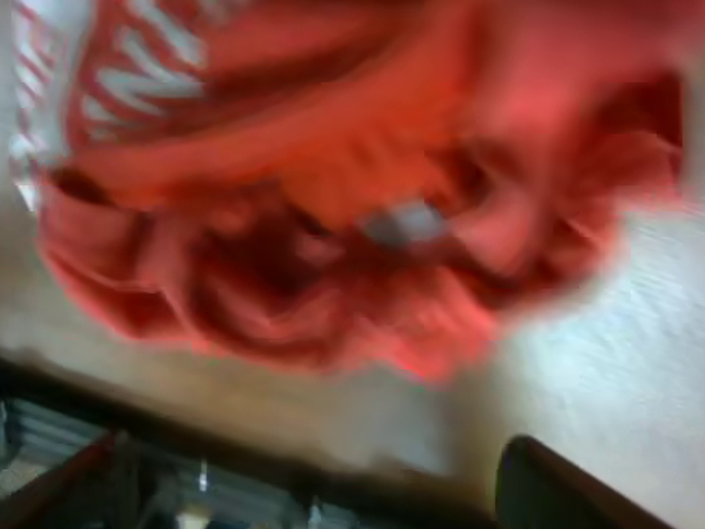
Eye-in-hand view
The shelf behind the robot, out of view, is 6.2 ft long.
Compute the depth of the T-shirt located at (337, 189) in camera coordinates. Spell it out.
nineteen centimetres

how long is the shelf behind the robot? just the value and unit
6.2 ft

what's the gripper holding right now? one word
nothing

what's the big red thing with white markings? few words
a crumpled piece of fabric

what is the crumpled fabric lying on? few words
a pale, light-coloured surface

